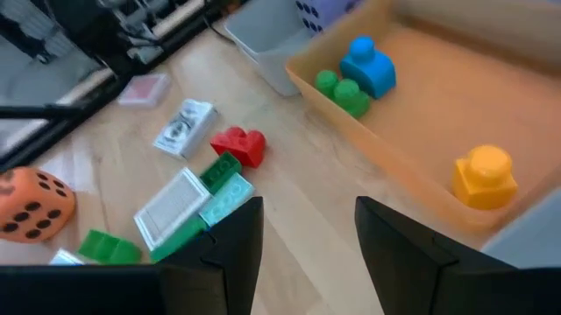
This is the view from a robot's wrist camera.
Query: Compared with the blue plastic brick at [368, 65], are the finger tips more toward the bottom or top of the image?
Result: Bottom
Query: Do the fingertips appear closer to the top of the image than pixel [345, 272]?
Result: Yes
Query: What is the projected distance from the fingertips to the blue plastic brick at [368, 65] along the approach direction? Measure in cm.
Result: Approximately 22.9 cm
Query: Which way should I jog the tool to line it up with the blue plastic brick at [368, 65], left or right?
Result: Right
